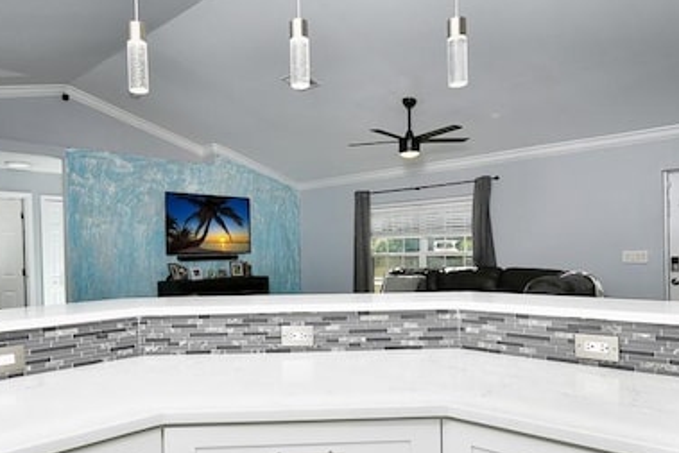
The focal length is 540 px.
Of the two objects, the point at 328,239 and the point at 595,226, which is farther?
the point at 328,239

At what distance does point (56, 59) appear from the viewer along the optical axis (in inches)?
183

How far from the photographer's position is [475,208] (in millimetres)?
6356

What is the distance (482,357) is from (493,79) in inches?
135

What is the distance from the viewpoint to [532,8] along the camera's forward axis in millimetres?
3729

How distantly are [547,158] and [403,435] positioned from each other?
5.25 meters

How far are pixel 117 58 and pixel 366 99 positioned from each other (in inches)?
93.5

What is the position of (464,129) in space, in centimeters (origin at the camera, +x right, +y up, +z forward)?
(126, 97, 574)

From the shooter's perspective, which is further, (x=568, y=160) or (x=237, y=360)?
(x=568, y=160)

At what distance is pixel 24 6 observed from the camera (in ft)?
11.2

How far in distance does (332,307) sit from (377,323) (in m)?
0.17

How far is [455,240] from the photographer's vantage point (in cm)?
669

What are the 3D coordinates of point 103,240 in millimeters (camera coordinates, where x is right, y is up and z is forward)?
(-2669, -167, 5851)

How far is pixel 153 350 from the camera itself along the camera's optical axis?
1.80 m

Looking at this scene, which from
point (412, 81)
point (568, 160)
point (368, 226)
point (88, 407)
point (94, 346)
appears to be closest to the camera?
point (88, 407)

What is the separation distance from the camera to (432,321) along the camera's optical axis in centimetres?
190

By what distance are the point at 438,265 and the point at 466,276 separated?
149 cm

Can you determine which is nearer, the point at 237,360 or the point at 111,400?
the point at 111,400

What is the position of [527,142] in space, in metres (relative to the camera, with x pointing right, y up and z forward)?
(1.93, 0.86, 5.90)

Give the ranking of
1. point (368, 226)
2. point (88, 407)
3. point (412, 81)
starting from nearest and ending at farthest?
point (88, 407), point (412, 81), point (368, 226)

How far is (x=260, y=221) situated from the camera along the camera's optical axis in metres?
7.50

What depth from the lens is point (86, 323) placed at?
167cm

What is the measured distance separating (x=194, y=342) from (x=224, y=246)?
534cm
